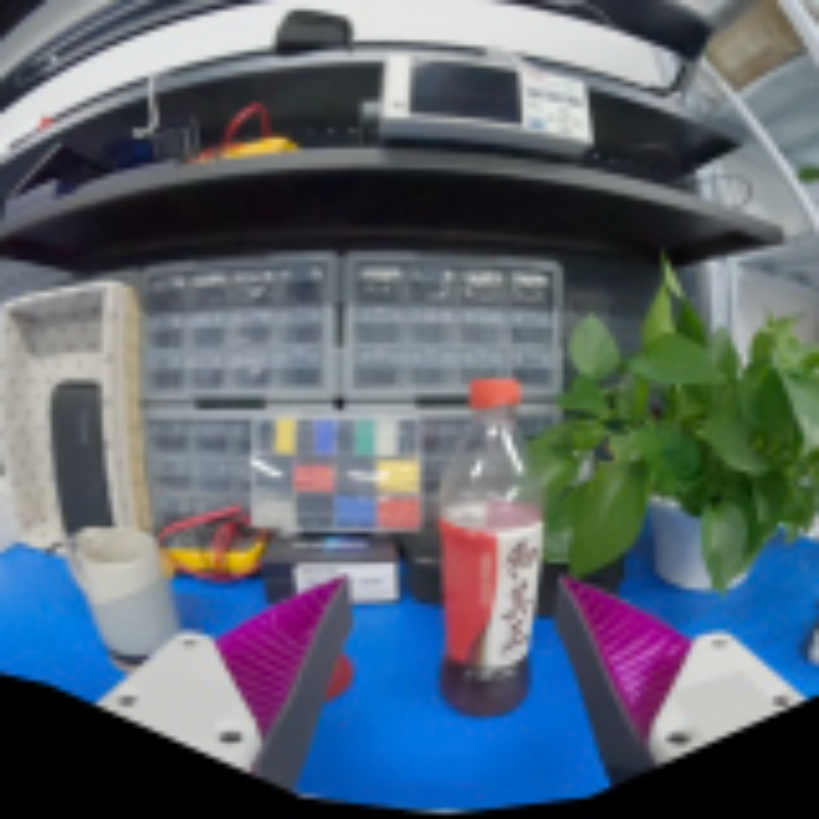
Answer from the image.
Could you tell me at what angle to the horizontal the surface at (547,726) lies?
0 deg
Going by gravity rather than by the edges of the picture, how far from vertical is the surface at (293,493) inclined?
13 deg
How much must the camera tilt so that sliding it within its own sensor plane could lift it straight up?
5 deg
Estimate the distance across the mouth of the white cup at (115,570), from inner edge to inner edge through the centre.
0.070 m
